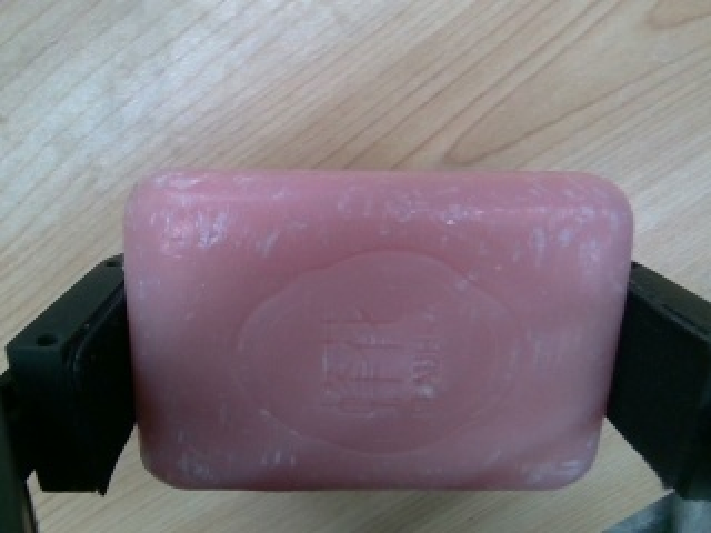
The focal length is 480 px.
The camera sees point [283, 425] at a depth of 7 centimetres.
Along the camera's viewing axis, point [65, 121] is 11 centimetres out.
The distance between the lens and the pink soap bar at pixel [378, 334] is 7 centimetres.
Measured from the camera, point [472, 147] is 13 centimetres away.
